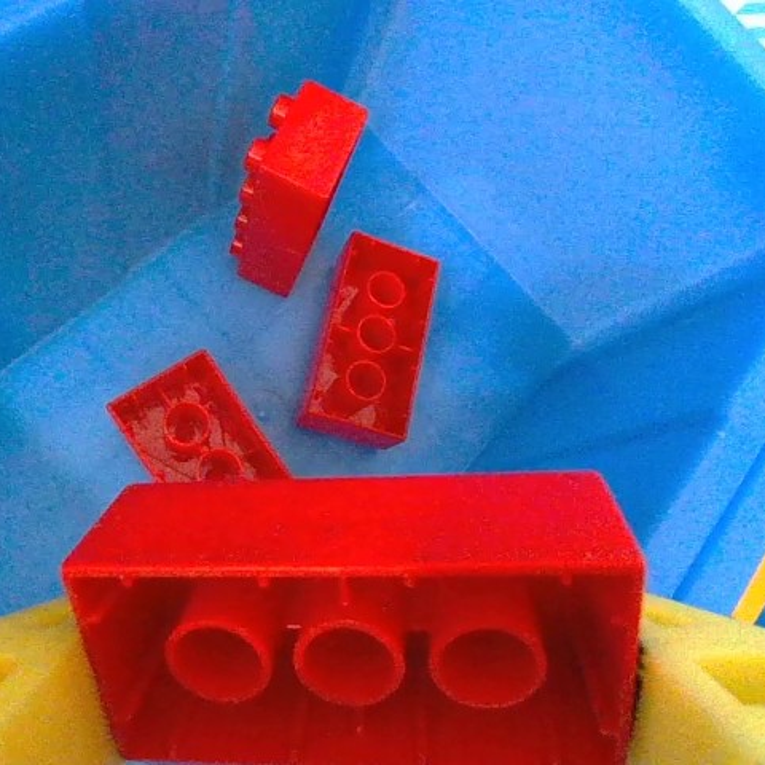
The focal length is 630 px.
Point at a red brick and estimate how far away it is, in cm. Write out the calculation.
Pixel: (356, 557)
Edges: (77, 618), (639, 618)
Size in the image = 639 - 77 = 562 px
True size ≈ 6.2 cm
Depth = focal length × true size / size in the image = 630 × 6.2 / 562 = 7.0 cm
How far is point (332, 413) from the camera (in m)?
0.20
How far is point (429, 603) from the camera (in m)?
0.07
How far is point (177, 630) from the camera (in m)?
0.07
